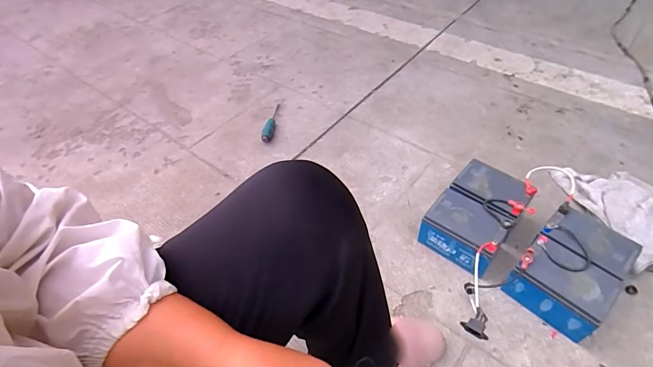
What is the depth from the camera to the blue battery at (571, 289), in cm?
71.5
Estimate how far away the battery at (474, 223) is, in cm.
81.2
